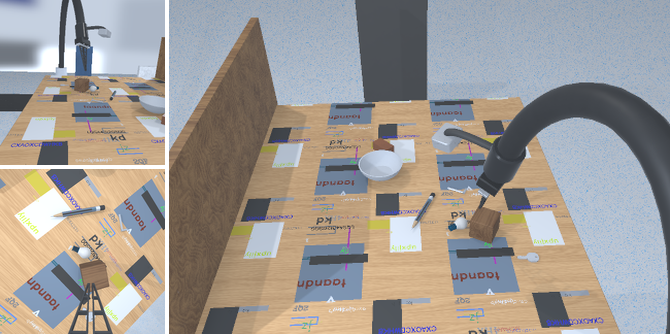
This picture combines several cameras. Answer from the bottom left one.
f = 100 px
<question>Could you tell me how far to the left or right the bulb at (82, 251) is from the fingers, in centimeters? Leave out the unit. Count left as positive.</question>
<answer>1.9</answer>
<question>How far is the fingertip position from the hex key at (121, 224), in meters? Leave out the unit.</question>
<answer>0.171</answer>
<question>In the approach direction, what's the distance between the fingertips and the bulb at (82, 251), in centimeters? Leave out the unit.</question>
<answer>7.3</answer>
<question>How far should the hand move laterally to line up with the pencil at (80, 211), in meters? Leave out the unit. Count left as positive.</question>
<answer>0.024</answer>
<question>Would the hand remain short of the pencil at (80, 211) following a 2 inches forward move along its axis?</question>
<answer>Yes</answer>
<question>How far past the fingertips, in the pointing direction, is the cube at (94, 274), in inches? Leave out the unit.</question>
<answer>1.5</answer>
